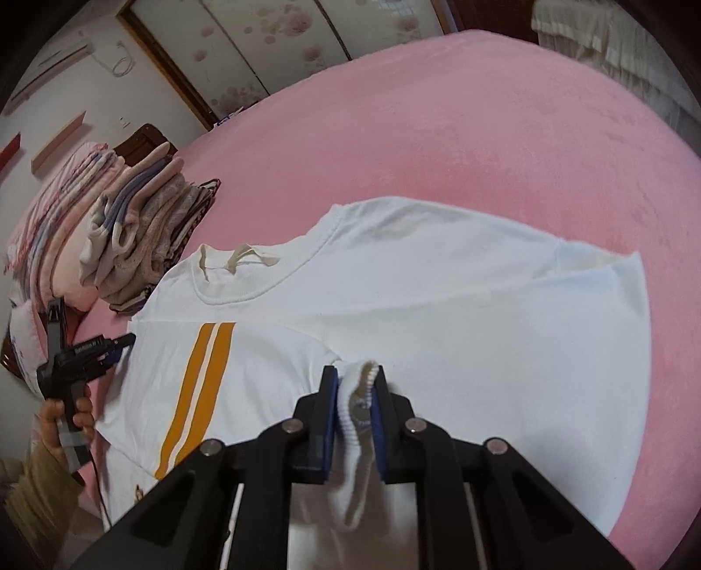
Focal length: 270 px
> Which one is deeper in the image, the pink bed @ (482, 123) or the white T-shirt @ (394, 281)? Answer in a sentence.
Given the white T-shirt @ (394, 281) and the pink bed @ (482, 123), the farther one from the lens is the pink bed.
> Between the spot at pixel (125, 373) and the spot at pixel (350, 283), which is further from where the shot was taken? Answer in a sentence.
Between the spot at pixel (350, 283) and the spot at pixel (125, 373), the object deeper in the scene is the spot at pixel (125, 373).
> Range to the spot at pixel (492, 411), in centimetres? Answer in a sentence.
From the lens, the spot at pixel (492, 411) is about 10.0 cm away.
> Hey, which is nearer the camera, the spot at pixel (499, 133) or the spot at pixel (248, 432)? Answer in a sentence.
Looking at the spot at pixel (499, 133) and the spot at pixel (248, 432), the camera sits closer to the spot at pixel (248, 432).
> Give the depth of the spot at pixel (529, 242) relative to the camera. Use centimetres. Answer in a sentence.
Looking through the camera, the spot at pixel (529, 242) is about 12.6 cm away.
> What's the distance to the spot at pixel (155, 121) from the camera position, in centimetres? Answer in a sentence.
In camera coordinates, the spot at pixel (155, 121) has a depth of 128.9 cm.
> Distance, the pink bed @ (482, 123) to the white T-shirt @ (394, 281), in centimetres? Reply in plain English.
Straight-line distance, the pink bed @ (482, 123) to the white T-shirt @ (394, 281): 21.3 cm.
